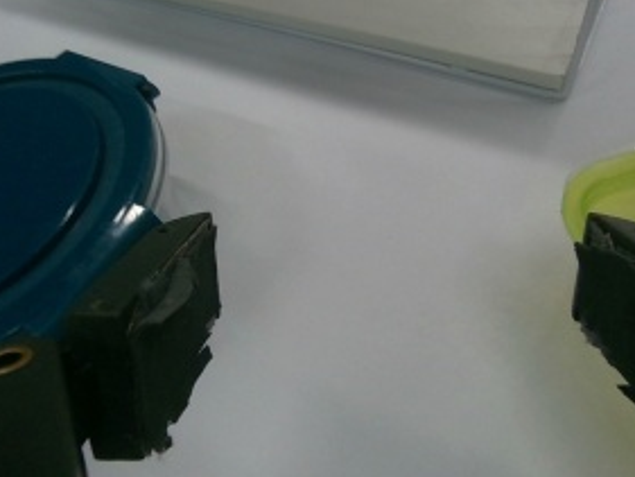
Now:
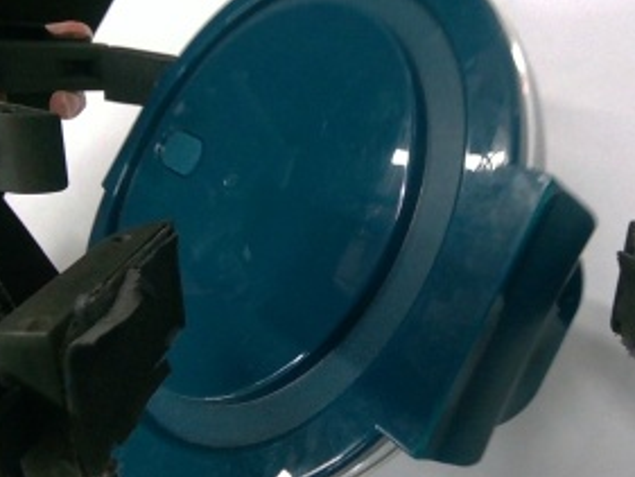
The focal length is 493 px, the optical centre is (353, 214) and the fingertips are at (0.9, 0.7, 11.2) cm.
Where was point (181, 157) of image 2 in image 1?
out of view
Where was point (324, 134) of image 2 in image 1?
[32, 172]
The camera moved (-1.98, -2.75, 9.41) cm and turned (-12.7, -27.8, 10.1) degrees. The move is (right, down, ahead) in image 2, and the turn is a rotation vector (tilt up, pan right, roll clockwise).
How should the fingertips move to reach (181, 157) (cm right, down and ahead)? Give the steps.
Same point in image 1: out of view, so can't triangulate
Depth ≈ 14.4 cm
Right of the camera = (x − centre x) × depth / focal length = (181 − 353) × 14.4 / 493 = -5.0 cm
Down from the camera = (y − centre y) × depth / focal length = (157 − 214) × 14.4 / 493 = -1.7 cm
From the fingertips = (right, down, depth) − fingertips = (-5.0, -1.7, 14.4) − (0.9, 0.7, 11.2) = (-5.9, -2.4, 3.2) cm
Between the fingers? no
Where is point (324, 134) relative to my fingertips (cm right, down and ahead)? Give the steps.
Same point in image 1: (32, 172)
Lens distortion: small, but there's too little parallax to triangulate reliably
Depth ≈ 11.2 cm
Right of the camera = (x − centre x) × depth / focal length = (324 − 353) × 11.2 / 493 = -0.7 cm
Down from the camera = (y − centre y) × depth / focal length = (134 − 214) × 11.2 / 493 = -1.8 cm
From the fingertips = (right, down, depth) − fingertips = (-0.7, -1.8, 11.2) − (0.9, 0.7, 11.2) = (-1.6, -2.5, 0.0) cm
Between the fingers? no
